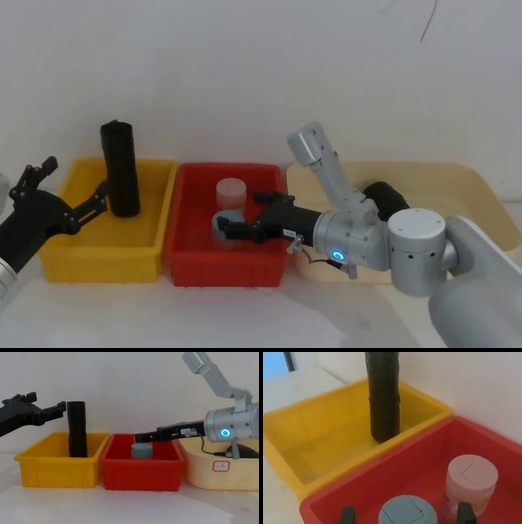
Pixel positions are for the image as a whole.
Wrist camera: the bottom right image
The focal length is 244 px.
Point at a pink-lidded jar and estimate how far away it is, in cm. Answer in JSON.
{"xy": [471, 479], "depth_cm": 23.3}
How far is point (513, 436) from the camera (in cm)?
29.7
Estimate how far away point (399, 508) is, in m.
0.208
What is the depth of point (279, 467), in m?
0.269
